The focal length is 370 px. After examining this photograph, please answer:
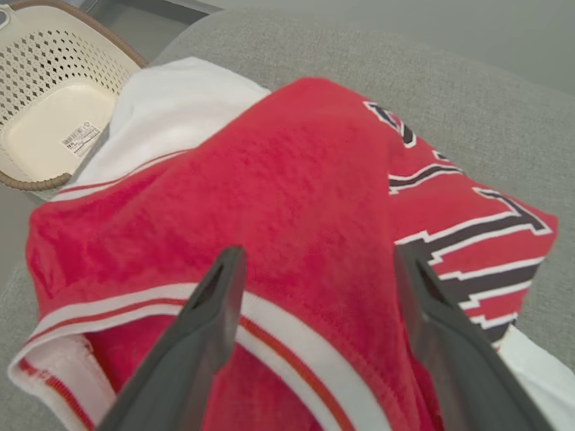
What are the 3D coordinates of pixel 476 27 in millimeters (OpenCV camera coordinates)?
(273, -273, 511)

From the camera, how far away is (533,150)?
0.240 meters

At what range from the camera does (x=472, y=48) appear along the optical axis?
1.772 ft

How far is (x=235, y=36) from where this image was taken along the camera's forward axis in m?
0.280

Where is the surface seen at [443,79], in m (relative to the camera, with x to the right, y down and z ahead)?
(0.117, -0.102, 0.269)

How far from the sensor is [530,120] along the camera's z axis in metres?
0.255

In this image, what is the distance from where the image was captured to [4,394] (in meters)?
0.172

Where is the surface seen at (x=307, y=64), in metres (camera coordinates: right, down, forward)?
(0.015, -0.107, 0.266)

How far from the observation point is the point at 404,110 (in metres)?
0.249

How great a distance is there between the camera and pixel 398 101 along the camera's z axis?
0.831 ft

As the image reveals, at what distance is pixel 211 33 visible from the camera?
282 mm

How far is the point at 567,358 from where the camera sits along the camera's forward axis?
176 mm
